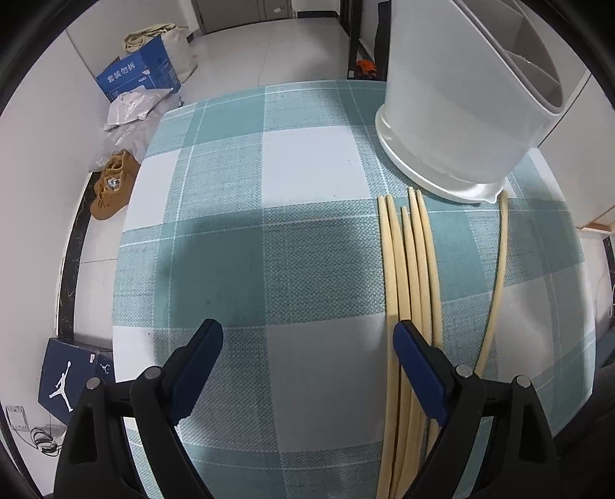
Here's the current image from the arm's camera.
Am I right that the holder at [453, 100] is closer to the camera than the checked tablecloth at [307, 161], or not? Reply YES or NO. YES
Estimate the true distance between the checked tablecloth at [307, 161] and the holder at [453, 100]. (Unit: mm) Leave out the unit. 107
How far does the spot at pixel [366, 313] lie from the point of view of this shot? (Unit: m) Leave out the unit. 0.12
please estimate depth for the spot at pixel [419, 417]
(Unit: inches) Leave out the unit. 4
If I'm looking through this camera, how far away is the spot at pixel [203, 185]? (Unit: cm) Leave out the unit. 15
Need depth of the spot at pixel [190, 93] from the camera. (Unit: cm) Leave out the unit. 85
